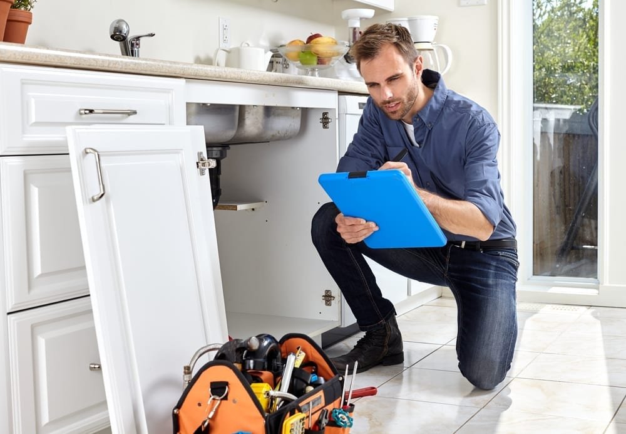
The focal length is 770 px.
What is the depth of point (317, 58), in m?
2.809
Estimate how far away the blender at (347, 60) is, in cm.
330.7
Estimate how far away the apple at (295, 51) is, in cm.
281.2
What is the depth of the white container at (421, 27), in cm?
338.3
